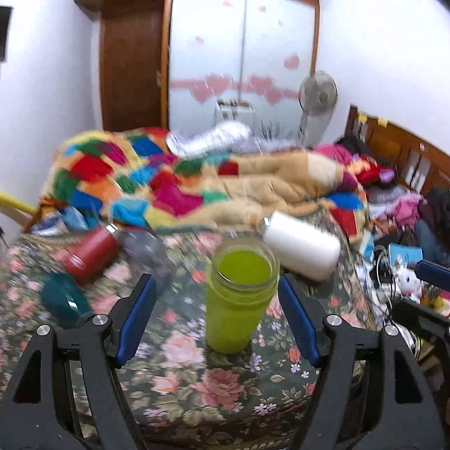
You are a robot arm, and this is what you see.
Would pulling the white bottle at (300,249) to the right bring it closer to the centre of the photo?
No
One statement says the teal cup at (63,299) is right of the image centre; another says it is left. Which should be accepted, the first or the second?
The second
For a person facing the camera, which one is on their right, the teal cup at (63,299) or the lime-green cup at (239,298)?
The teal cup
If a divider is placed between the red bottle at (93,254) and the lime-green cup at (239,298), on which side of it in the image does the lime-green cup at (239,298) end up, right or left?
Right
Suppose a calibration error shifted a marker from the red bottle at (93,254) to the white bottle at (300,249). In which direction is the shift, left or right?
Right
